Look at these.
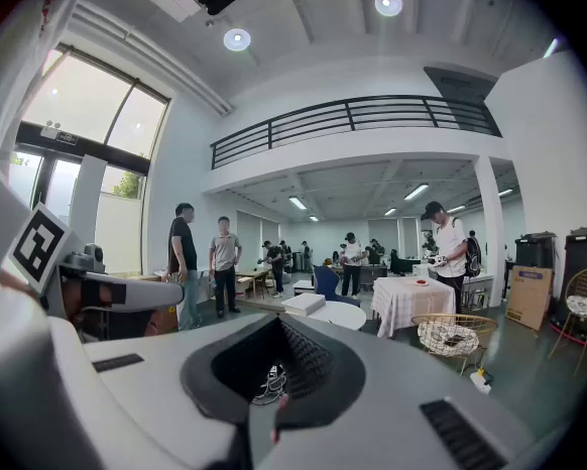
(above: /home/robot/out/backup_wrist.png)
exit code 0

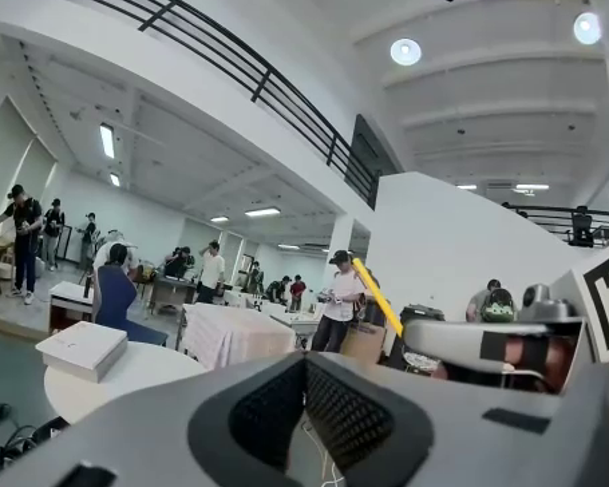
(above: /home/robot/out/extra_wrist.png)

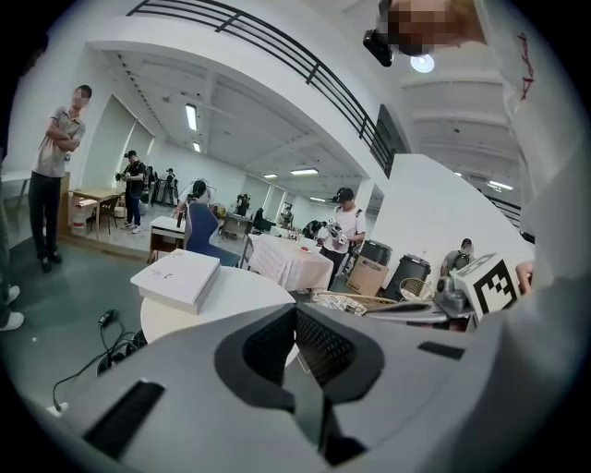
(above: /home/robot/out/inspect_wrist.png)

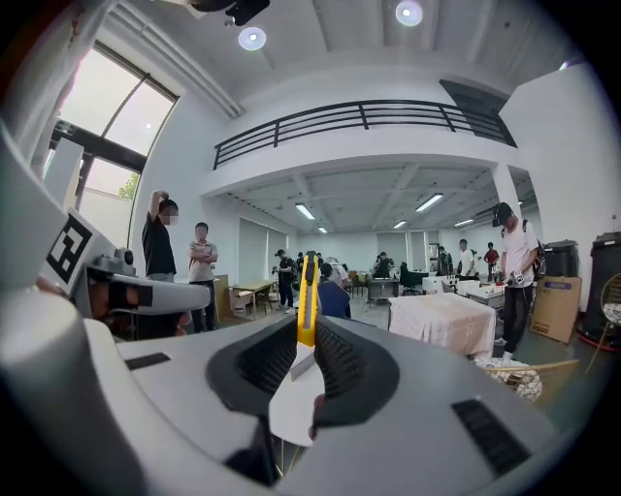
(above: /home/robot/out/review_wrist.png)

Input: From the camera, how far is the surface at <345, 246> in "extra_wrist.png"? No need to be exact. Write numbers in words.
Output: Three hundred thirty-five centimetres
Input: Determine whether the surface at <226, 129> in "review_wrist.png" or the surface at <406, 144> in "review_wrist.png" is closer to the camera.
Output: The surface at <406, 144> in "review_wrist.png"
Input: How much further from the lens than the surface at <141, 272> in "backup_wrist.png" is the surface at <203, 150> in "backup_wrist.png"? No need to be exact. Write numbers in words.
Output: One hundred fourteen centimetres
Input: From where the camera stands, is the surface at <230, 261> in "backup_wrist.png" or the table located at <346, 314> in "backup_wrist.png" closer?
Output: The table located at <346, 314> in "backup_wrist.png"
